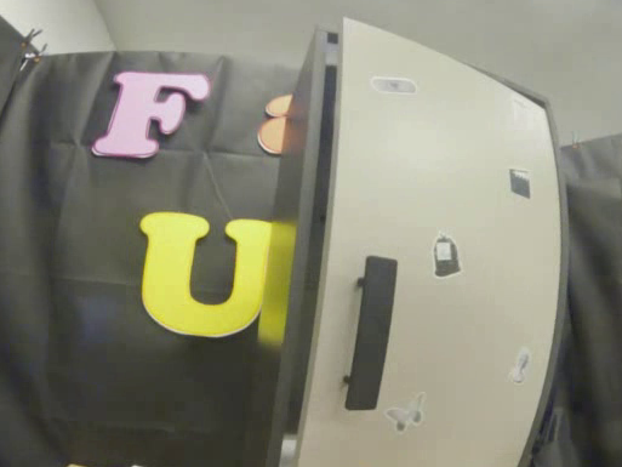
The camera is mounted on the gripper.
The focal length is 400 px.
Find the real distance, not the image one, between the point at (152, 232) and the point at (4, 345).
roughly 524 millimetres
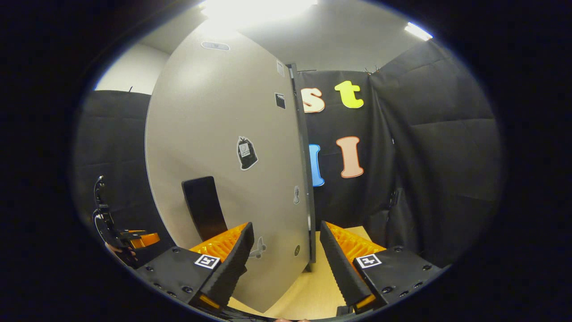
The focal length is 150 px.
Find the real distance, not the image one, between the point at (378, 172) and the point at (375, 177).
roughly 43 millimetres
